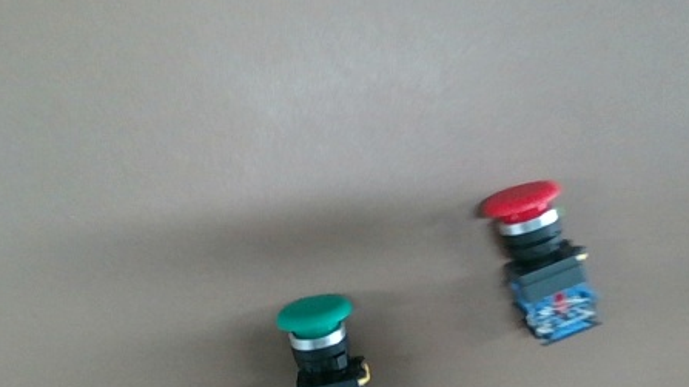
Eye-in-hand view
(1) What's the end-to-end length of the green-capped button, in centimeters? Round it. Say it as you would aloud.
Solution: Four centimetres
